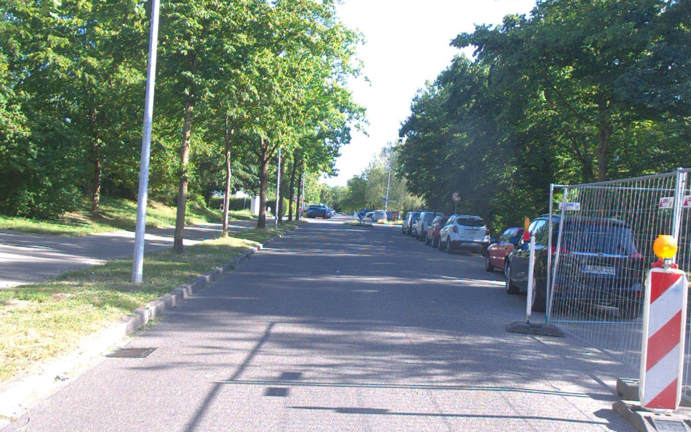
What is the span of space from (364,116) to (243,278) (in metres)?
21.1

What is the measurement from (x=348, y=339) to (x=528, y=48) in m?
12.6

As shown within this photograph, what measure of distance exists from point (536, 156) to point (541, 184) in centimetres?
489

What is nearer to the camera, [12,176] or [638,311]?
[638,311]

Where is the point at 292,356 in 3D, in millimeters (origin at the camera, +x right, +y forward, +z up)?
(-560, 7425, -1426)

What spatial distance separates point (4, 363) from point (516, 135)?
84.6 ft

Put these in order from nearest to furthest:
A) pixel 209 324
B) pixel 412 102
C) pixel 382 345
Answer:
1. pixel 382 345
2. pixel 209 324
3. pixel 412 102

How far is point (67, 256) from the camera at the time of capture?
16855 mm

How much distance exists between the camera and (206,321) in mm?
9684

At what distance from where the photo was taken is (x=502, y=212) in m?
34.9

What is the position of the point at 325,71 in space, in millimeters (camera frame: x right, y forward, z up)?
(-1184, 40434, 8038)

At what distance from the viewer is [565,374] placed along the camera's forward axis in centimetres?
687

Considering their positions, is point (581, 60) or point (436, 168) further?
point (436, 168)

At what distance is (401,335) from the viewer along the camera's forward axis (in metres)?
8.82

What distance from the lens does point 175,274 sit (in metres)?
13.9

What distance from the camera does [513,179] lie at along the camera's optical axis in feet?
115

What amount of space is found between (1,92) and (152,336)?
910 inches

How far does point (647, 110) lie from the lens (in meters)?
20.6

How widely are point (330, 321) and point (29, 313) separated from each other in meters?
3.89

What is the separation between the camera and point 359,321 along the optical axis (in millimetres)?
9857

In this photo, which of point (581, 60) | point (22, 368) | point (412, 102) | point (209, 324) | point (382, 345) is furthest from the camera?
point (412, 102)

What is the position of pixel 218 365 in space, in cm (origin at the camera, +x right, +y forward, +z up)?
(-126, 695, -141)

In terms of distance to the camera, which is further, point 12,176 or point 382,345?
point 12,176
